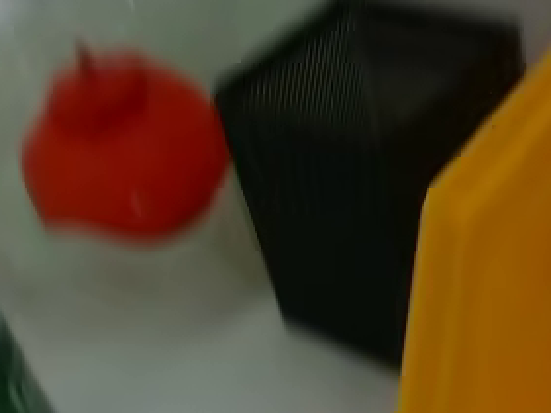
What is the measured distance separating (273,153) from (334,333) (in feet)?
0.27

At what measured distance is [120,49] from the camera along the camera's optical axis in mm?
588

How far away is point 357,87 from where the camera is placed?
431 mm

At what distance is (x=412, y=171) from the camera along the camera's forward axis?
1.159 ft

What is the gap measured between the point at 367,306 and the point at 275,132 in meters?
0.07

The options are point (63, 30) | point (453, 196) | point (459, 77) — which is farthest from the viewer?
point (63, 30)

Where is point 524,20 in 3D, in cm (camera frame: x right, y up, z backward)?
(10.8, 8.0, -52.0)

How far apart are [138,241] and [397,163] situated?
0.17 meters

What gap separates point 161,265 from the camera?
49.1cm

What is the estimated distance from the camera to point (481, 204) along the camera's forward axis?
0.30 metres

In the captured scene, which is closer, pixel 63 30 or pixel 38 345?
pixel 38 345

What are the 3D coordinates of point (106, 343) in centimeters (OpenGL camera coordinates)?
(-6.6, -5.4, -46.3)

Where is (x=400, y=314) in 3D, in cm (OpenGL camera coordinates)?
(4.1, -3.5, -38.7)

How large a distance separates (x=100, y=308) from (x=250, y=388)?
0.09 m

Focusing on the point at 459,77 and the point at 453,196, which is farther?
the point at 459,77

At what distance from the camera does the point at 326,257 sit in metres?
0.40

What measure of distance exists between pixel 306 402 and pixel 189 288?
86mm

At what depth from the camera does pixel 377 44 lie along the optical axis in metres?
0.42

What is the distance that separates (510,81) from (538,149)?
0.07 meters

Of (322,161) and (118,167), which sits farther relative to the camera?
(118,167)

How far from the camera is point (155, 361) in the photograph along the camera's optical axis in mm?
448

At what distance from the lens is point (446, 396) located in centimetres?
31.1

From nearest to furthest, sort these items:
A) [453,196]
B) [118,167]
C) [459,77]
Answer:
[453,196], [459,77], [118,167]
